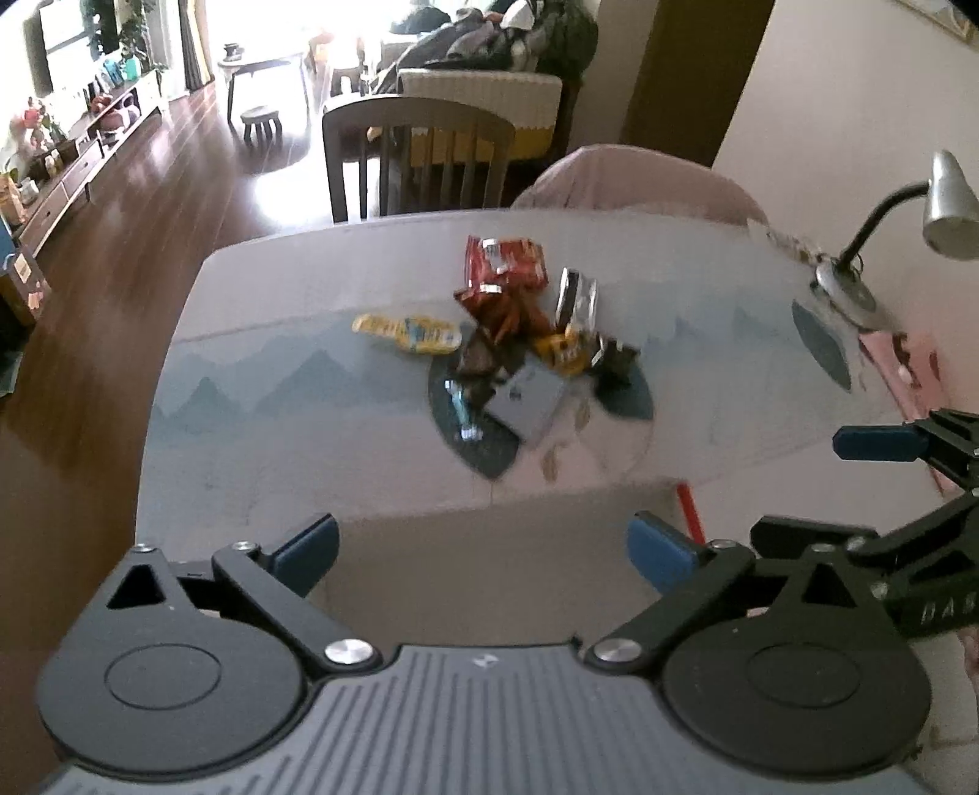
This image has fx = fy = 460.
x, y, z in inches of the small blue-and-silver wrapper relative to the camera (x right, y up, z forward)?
(-0.8, -0.1, 17.8)
